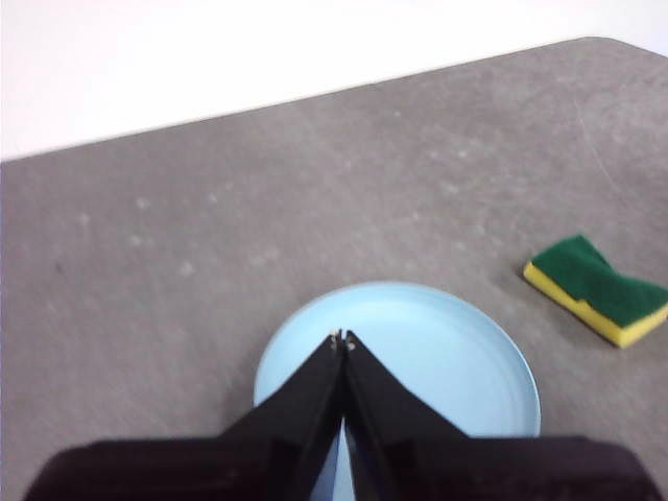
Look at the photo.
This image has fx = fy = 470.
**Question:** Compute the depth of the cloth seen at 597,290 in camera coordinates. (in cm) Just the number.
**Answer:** 41

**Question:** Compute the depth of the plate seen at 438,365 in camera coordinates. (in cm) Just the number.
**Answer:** 38

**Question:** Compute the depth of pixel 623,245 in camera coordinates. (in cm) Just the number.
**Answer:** 50

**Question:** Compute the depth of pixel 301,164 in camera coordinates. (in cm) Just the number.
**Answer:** 63

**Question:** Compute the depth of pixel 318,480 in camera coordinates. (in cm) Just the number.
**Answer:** 9

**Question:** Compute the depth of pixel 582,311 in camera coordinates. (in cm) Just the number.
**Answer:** 41

